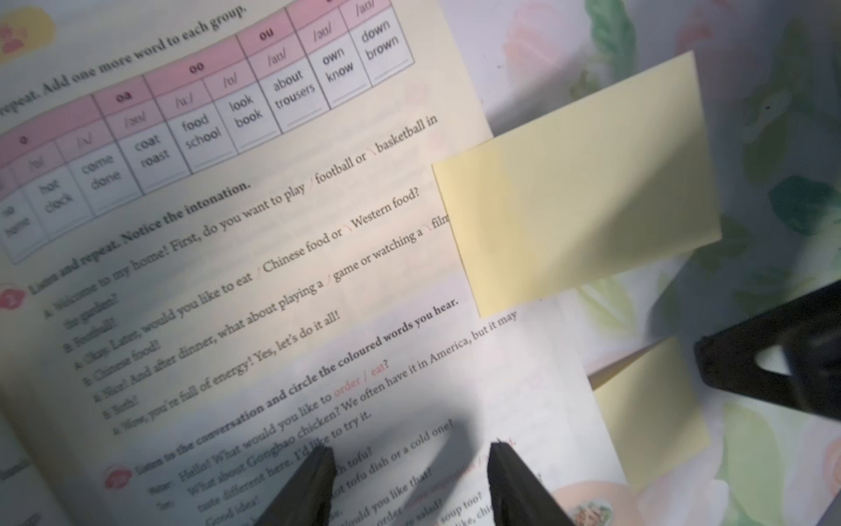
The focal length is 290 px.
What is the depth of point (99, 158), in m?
0.09
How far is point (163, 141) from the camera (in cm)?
9.0
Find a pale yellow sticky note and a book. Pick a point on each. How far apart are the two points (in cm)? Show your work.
Pale yellow sticky note: pixel (582, 196), depth ≈ 10.2 cm
Book: pixel (238, 309), depth ≈ 9.4 cm
Gap in the image plane ≈ 12.0 cm
Depth gap = 10.2 - 9.4 = 0.8 cm
Distance = √(gap in the image plane² + depth gap²) = √(12.0² + 0.8²) = 12.0 cm
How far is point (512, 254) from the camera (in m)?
0.10
